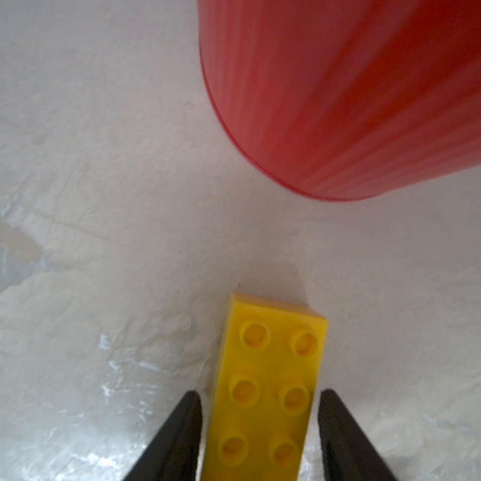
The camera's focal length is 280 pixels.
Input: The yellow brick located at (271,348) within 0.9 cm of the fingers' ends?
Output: No
